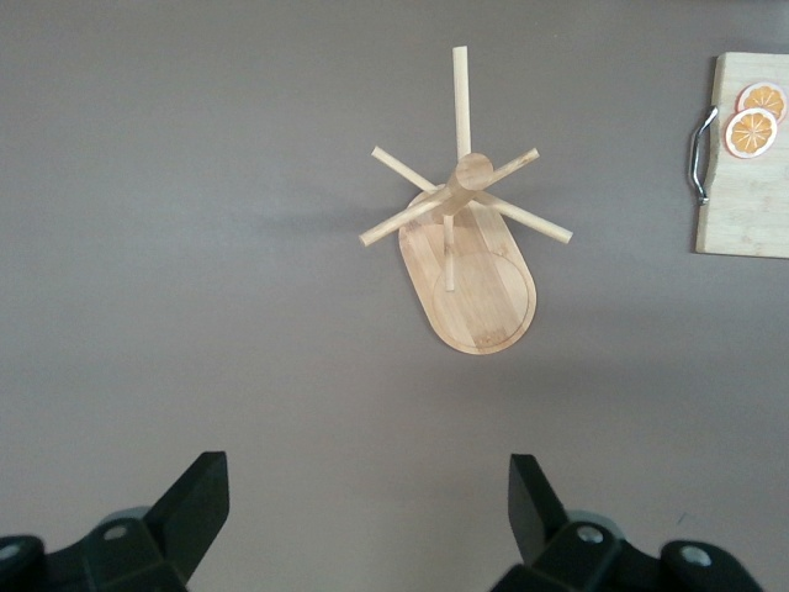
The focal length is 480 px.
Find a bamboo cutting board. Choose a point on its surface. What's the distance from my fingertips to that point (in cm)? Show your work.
Where the fingertips would meet: at (368, 482), depth ≈ 16.4 cm
Bamboo cutting board: at (745, 210), depth ≈ 57.8 cm
Ahead = object depth - fingertip depth = 57.8 - 16.4 = 41.4 cm
Right of the fingertips ≈ 43.4 cm
Down from the fingertips ≈ -17.3 cm
Total distance = √(ahead² + right² + down²) = √(41.4² + 43.4² + (-17.3)²) = 62.4 cm
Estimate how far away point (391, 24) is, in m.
0.58
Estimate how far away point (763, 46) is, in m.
0.57
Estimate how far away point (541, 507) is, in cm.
11.9
